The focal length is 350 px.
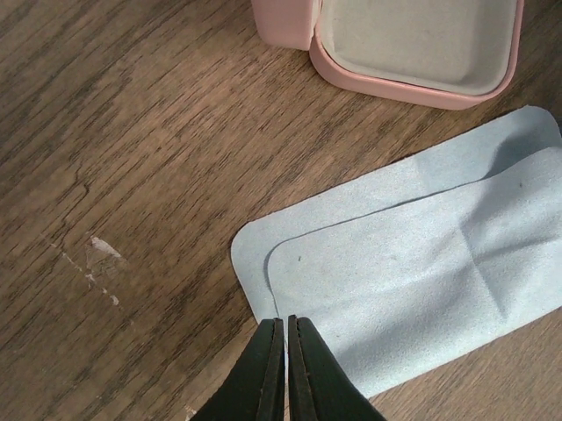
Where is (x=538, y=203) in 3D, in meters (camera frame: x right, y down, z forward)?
(0.095, -0.004, 0.127)

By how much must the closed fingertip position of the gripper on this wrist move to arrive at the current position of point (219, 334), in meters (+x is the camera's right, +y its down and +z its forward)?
(-0.023, 0.007, 0.022)

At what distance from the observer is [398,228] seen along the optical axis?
12.5 cm

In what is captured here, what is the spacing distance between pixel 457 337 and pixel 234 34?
132 mm

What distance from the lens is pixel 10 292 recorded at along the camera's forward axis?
0.356 ft

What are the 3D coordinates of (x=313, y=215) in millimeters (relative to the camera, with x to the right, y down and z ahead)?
(10, 1, 121)

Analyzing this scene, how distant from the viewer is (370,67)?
12.0 centimetres

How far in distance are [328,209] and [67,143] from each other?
3.53 inches

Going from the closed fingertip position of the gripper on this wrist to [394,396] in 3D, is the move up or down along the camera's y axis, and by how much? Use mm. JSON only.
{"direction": "down", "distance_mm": 33}

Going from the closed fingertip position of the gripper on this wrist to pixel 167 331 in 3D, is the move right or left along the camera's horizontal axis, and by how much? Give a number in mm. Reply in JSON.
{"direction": "left", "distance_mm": 40}

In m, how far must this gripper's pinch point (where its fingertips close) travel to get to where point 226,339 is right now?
0.031

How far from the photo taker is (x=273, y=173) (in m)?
0.119

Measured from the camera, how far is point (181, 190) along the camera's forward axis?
0.115 meters

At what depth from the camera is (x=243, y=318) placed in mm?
118

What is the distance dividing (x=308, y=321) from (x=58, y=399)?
8.9cm

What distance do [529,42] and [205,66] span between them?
12.4cm

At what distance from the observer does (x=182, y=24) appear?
115mm

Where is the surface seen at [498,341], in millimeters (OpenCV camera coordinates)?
(82, 49, 131)

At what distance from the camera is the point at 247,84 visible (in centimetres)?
11.8

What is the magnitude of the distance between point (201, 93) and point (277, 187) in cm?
4.1

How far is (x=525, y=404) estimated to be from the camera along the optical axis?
133 mm

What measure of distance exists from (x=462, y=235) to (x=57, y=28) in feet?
0.510
